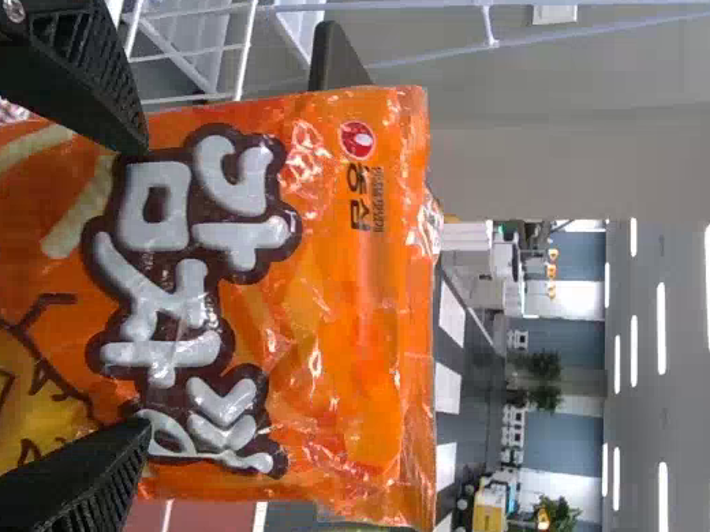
**Q: distance between the surface at (x=168, y=423) and the orange bag at (x=342, y=328) in centimetres? Number only.**
6.6

**What's the z-distance of the orange bag at (x=342, y=328) from the camera in centimetres? Number only.**
18.6

**Tell me whether the surface at (x=458, y=517) is closer to the camera than the surface at (x=469, y=12). (Y/N)**
N.

**Of the surface at (x=690, y=82) and the surface at (x=34, y=434), which has the smaller depth?**
surface at (x=34, y=434)

**What's the distance to the surface at (x=631, y=157) from the camera position in centimetres? Number only.**
163.0

